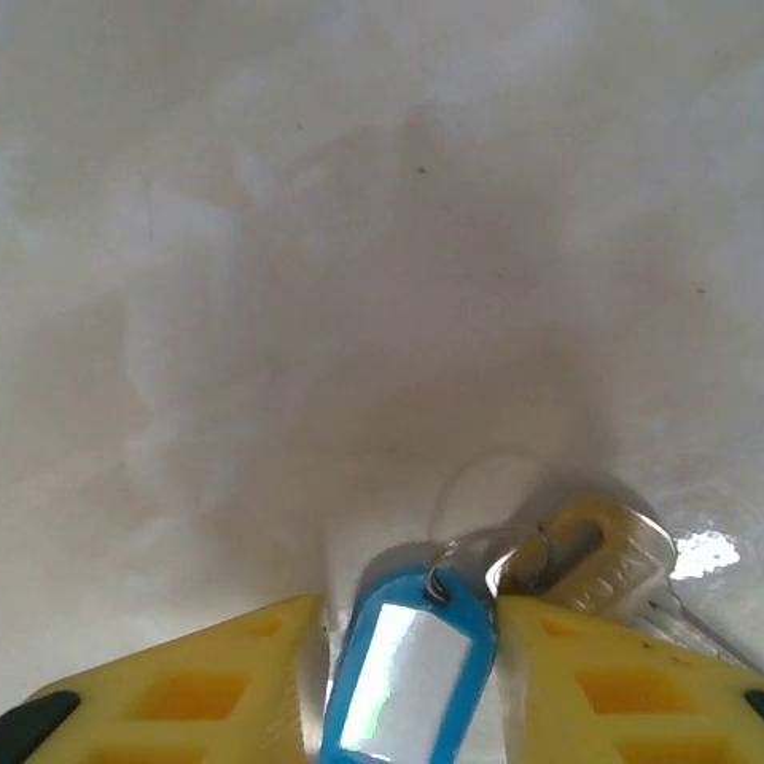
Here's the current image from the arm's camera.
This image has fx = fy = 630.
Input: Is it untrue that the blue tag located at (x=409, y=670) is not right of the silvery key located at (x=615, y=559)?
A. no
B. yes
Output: A. no
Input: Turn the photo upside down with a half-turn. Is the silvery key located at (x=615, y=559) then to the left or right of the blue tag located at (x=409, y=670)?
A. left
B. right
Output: A. left
